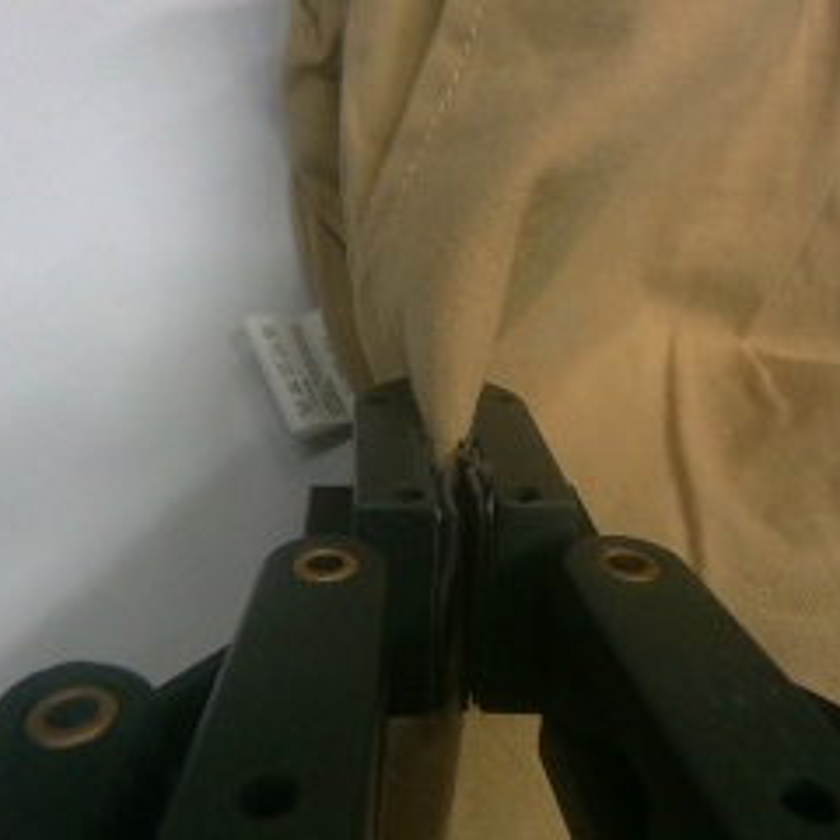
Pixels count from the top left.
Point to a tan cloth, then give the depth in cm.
(754, 264), 18.3 centimetres

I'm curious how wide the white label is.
1.5 centimetres.

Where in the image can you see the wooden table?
Not visible.

